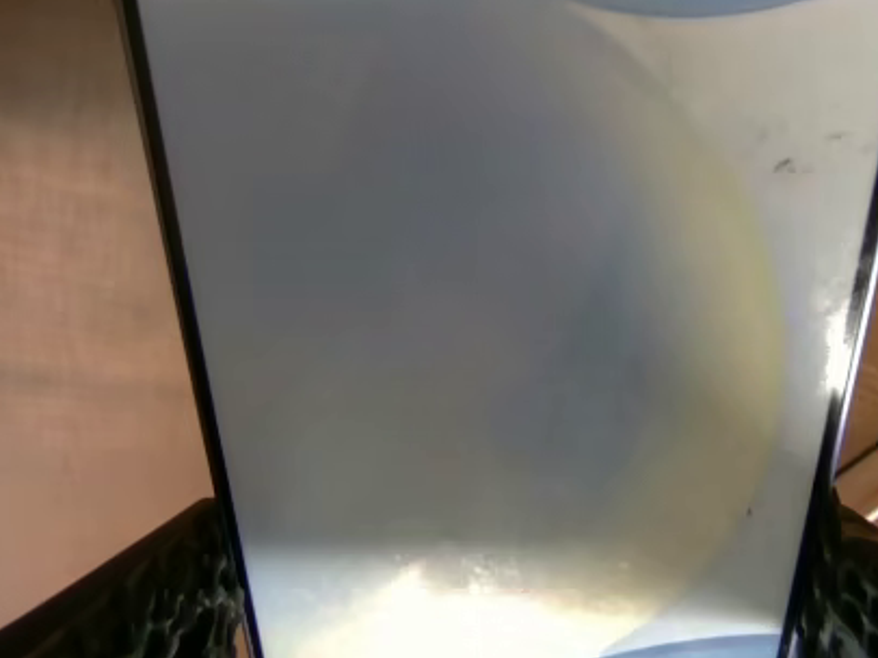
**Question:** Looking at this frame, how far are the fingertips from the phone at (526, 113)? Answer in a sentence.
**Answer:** The gap between the jaw tips and the phone at (526, 113) is about 5.7cm.

